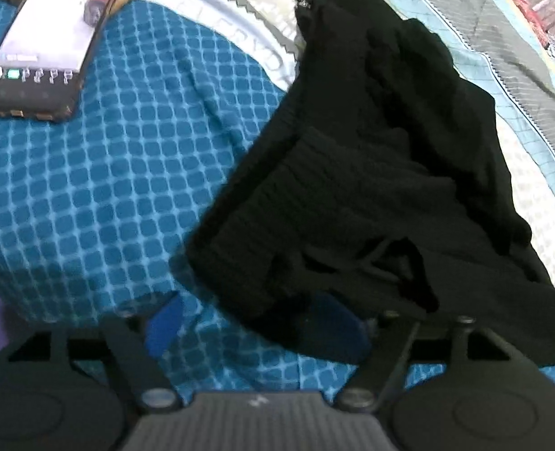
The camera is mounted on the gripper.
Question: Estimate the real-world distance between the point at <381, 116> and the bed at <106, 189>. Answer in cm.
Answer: 23

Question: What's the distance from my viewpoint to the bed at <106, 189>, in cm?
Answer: 16

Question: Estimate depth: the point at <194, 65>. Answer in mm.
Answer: 207

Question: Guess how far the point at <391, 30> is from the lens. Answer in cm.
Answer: 25

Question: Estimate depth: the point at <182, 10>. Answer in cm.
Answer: 22

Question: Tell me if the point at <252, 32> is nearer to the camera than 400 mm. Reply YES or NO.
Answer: YES

